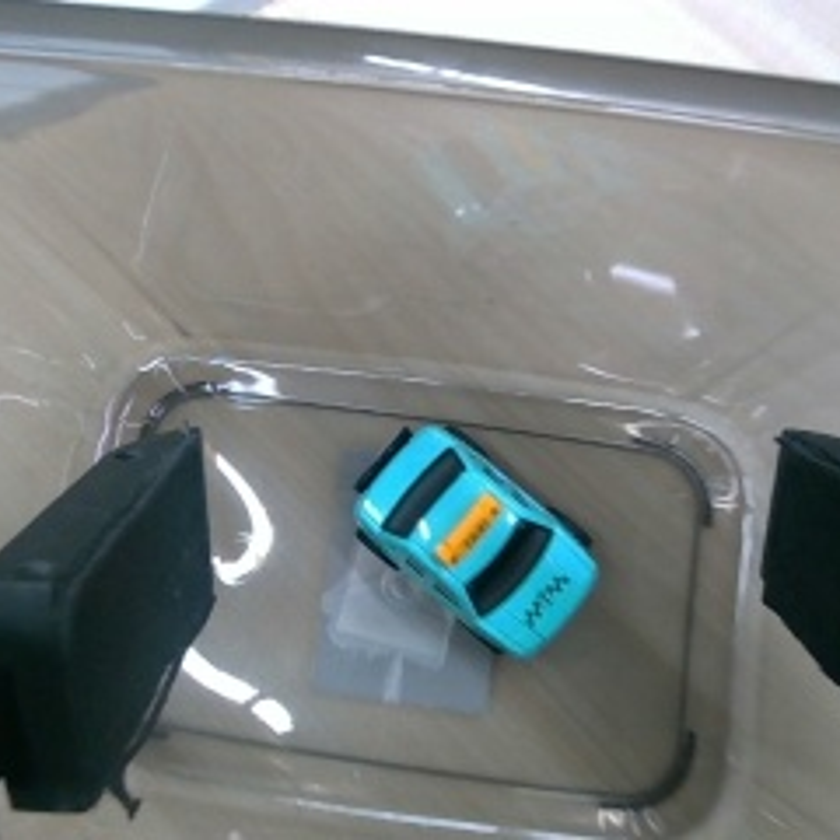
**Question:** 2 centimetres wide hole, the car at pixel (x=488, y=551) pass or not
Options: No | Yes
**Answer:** No

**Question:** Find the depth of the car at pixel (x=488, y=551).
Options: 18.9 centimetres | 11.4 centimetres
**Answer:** 18.9 centimetres

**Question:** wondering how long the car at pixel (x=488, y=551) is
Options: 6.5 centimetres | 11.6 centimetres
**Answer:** 6.5 centimetres

